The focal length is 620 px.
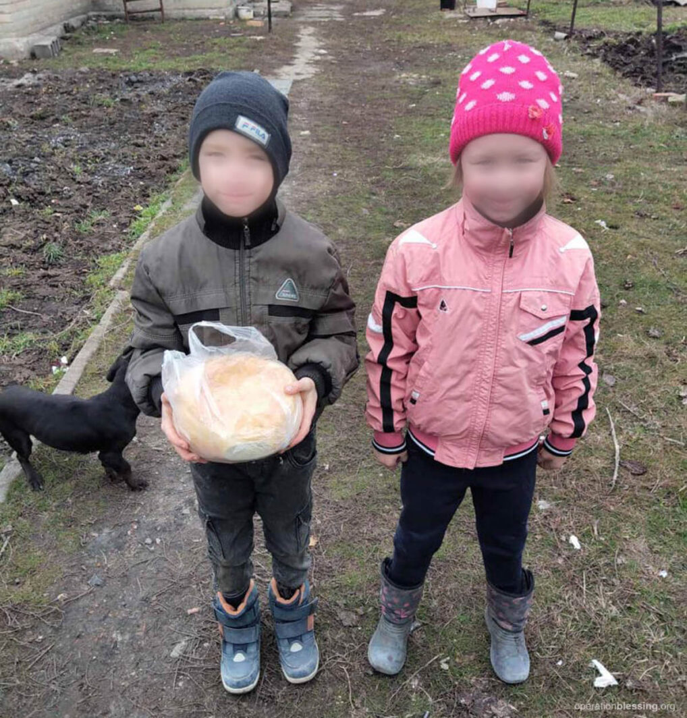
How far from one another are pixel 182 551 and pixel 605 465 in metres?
2.24

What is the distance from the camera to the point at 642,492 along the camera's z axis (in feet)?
10.4

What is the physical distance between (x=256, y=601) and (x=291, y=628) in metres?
0.17

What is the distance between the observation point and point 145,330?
1880 millimetres

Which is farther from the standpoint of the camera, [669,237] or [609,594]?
[669,237]

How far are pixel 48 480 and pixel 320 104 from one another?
8180mm

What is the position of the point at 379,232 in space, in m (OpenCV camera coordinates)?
(0.34, -1.18, 5.77)

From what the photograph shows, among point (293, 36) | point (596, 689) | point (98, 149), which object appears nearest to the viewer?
point (596, 689)

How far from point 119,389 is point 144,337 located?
49.6 inches

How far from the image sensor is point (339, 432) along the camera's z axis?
3631mm

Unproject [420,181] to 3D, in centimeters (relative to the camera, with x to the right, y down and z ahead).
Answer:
(85, -198, 687)

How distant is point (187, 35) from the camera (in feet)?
49.6

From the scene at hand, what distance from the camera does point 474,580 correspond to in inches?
109

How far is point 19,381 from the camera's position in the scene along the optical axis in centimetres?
392

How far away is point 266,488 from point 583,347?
3.66 ft

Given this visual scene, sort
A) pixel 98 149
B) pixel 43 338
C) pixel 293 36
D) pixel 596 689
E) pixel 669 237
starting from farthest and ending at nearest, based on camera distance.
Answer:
pixel 293 36
pixel 98 149
pixel 669 237
pixel 43 338
pixel 596 689

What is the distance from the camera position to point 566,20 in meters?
16.5

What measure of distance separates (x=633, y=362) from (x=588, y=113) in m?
6.44

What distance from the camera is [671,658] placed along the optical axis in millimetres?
2449

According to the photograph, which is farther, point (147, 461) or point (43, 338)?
point (43, 338)

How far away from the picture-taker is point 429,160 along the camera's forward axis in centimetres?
744

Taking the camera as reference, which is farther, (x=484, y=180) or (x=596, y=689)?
(x=596, y=689)

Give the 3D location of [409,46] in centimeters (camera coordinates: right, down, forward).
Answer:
(152, -725, 1430)
